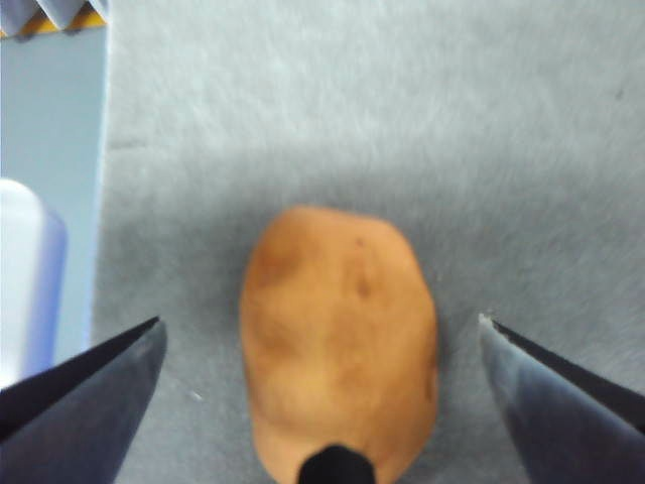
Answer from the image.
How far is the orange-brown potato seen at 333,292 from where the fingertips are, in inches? 0.8
